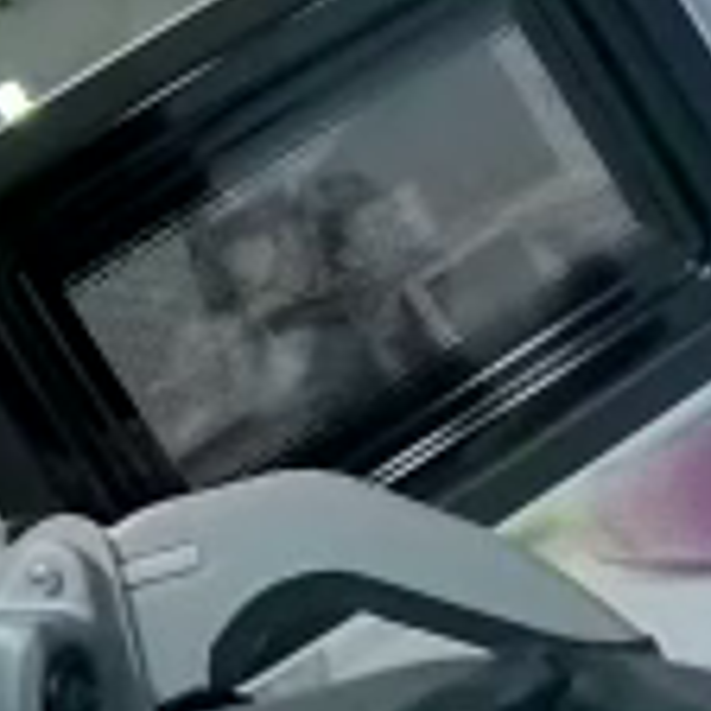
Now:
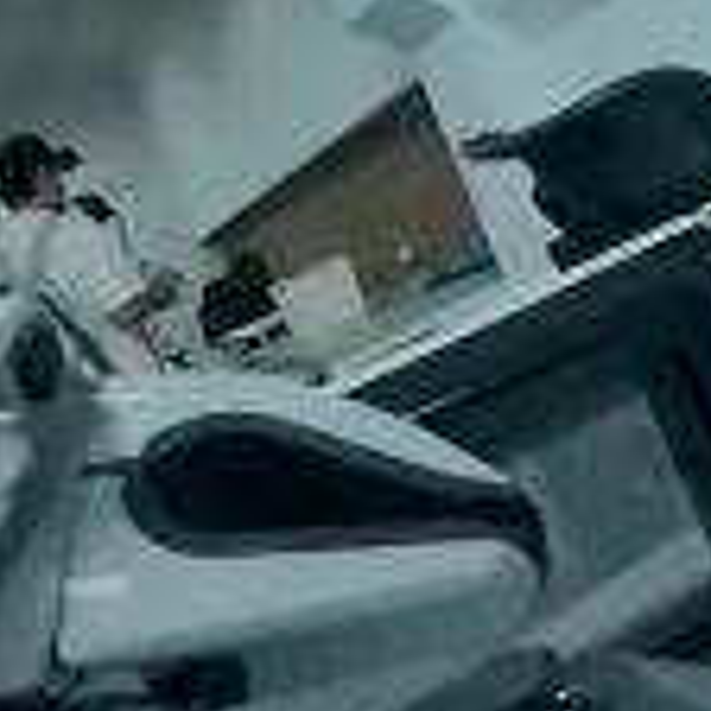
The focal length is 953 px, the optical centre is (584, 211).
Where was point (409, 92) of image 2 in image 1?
hidden
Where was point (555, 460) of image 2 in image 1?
[409, 100]
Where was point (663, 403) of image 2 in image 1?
[538, 25]
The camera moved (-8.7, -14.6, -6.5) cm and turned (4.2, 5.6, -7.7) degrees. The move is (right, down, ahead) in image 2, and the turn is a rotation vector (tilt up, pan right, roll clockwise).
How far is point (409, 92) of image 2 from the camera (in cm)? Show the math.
Match in image 1: hidden, so can't triangulate
Depth by eye: about 314.1 cm
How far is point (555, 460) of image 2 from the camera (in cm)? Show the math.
Match in image 1: (409, 100)
Lens distortion: small
Without the rotation = (409, 100) rotated by (-4.2, -5.6, 7.7) degrees = (325, 139)
Parallax in y = 139 - 460 = -321 px
Pixels from centre = 139 - 211 = -72 px
Depth = (focal length * move down - pixels from centre * move ahead) / parallax = (953 * (-14.6) - (-72) * (-6.5)) / (-321) = (-13913.8 - 468) / (-321) = -14381.8 / (-321) = 44.8 cm
